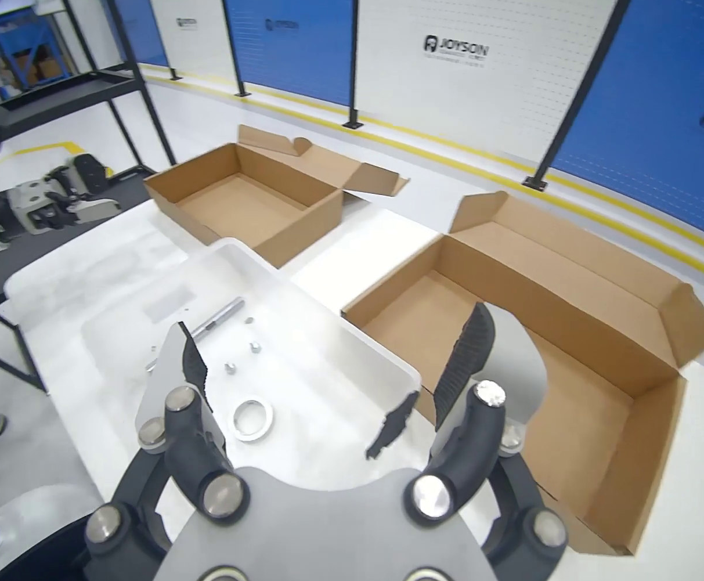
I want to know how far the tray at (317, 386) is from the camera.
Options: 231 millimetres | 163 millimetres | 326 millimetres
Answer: 326 millimetres
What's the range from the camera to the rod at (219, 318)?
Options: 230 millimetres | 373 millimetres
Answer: 373 millimetres
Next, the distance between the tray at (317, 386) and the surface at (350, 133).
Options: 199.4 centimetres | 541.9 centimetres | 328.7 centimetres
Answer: 199.4 centimetres
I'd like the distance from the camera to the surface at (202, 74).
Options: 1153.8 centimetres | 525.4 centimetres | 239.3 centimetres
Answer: 239.3 centimetres
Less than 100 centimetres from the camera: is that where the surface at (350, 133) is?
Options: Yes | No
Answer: No
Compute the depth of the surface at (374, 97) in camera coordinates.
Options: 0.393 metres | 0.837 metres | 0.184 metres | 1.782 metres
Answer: 1.782 metres
